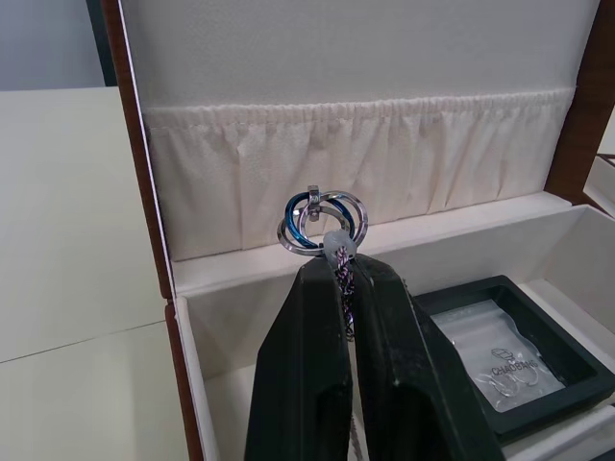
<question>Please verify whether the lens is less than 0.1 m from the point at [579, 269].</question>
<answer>No</answer>
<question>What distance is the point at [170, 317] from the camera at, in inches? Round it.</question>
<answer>Around 5 in.</answer>
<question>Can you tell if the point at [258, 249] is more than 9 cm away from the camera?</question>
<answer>Yes</answer>
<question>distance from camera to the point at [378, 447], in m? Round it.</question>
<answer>About 0.07 m from the camera.</answer>
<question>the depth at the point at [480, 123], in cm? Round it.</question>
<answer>Somewhere near 19 cm.</answer>
